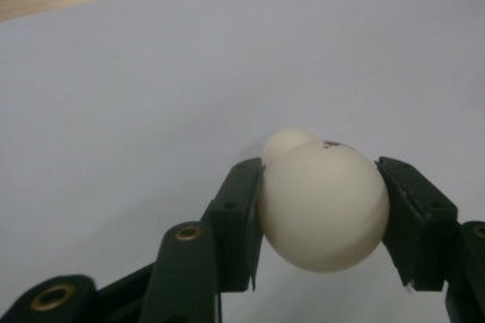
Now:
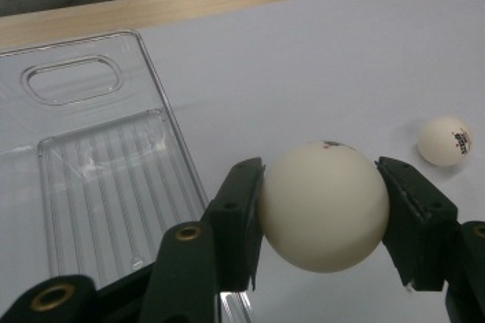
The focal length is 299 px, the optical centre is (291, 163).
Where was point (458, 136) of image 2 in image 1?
hidden
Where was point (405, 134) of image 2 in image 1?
[257, 153]
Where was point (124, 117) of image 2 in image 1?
out of view
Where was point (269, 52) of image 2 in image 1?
[78, 69]
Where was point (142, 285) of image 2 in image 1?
on the gripper
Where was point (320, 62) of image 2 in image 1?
[150, 73]
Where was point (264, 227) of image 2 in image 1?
on the gripper
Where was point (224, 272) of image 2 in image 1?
on the gripper
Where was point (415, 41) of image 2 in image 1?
[277, 32]
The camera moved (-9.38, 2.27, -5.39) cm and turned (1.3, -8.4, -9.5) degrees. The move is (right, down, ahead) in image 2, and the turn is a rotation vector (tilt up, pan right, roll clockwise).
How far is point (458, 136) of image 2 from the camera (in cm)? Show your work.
In image 1: hidden, so can't triangulate
Depth by eye ≈ 21.9 cm
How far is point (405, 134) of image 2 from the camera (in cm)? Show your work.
In image 1: (257, 153)
Lens distortion: small
Without the rotation = (257, 153) rotated by (-1.3, 8.4, 9.5) degrees = (302, 158)
Shift in x = 302 - 405 = -103 px
Pixels from centre = 302 - 291 = 11 px
Depth = (focal length * move right - pixels from centre * move ahead) / shift = (299 * (-9.38) - 11 * (-5.39)) / (-103) = (-2804.62 - (-59.29)) / (-103) = -2745.33 / (-103) = 26.7 cm
